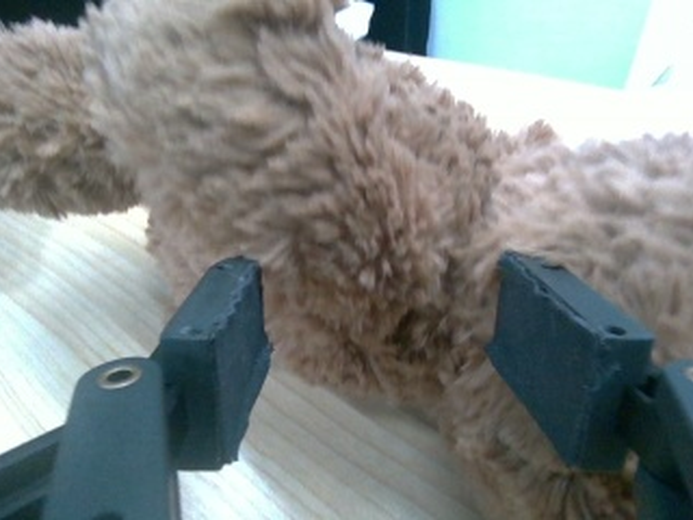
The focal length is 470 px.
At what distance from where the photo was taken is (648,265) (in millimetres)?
79

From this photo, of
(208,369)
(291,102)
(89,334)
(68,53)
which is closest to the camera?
(208,369)

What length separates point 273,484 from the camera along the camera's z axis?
0.160m

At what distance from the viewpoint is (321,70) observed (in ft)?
0.291

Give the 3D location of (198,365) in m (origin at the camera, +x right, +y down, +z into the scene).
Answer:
(-0.021, 0.015, 0.065)

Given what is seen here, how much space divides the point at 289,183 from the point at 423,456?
118 millimetres

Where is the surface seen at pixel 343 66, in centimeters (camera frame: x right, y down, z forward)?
(-0.1, -3.7, 8.9)

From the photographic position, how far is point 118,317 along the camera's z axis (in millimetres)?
224

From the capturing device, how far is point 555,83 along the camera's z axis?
0.443 m

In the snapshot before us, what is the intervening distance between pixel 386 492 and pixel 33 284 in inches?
8.27

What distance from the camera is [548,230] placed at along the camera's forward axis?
0.292ft

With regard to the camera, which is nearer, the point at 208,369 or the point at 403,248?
the point at 208,369

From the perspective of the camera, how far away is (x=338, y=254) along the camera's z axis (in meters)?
0.096

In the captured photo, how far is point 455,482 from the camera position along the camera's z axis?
6.24 inches

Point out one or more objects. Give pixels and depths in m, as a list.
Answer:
- fur (360,215): 0.092 m

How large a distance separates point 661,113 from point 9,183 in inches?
17.48

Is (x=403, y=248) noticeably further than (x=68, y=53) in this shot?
No

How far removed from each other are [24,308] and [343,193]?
0.707 ft
